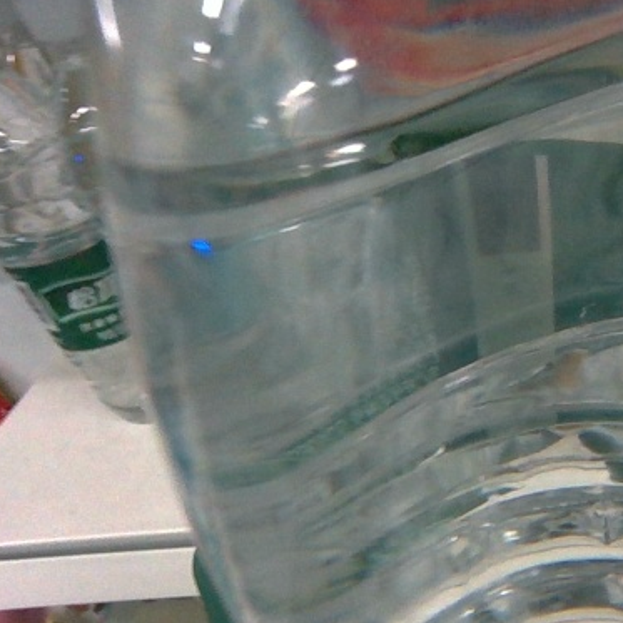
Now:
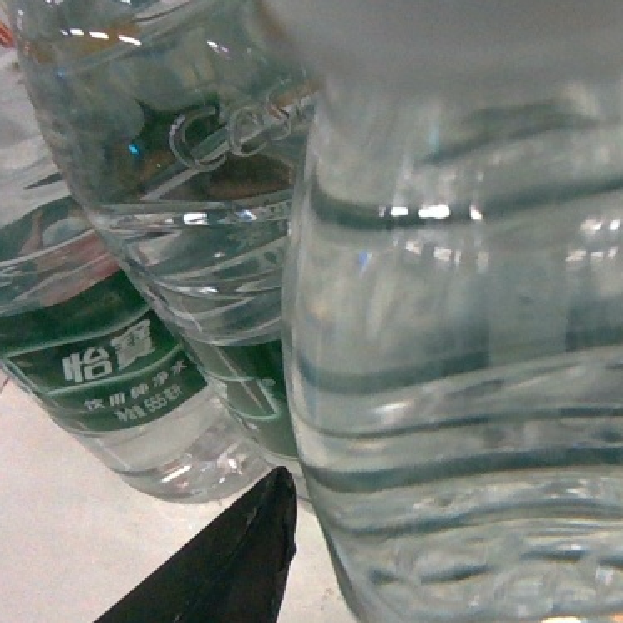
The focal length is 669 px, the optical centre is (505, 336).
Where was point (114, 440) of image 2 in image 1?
[97, 357]
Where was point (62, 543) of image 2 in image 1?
[65, 454]
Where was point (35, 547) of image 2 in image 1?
[48, 458]
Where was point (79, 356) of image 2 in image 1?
[78, 291]
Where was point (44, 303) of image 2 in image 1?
[61, 257]
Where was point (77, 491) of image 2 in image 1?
[76, 429]
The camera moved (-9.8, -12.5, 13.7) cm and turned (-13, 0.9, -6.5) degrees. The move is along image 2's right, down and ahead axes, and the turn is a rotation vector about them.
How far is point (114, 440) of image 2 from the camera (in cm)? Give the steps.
In image 1: (97, 357)
Lens distortion: small
Without the rotation = (97, 357) rotated by (13, -0.9, 6.5) degrees = (80, 154)
Parallax in y = 154 - 440 = -286 px
Pixels from centre = 154 - 336 = -182 px
Depth = (focal length * move down - pixels from centre * move ahead) / parallax = (669 * (-12.5) - (-182) * 13.7) / (-286) = (-8362.5 - (-2493.4)) / (-286) = -5869.1 / (-286) = 20.5 cm
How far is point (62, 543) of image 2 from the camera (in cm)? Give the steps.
In image 1: (65, 454)
Lens distortion: small
Without the rotation = (65, 454) rotated by (13, -0.9, 6.5) degrees = (50, 250)
Parallax in y = 250 - 543 = -293 px
Pixels from centre = 250 - 336 = -86 px
Depth = (focal length * move down - pixels from centre * move ahead) / parallax = (669 * (-12.5) - (-86) * 13.7) / (-293) = (-8362.5 - (-1178.2)) / (-293) = -7184.3 / (-293) = 24.5 cm
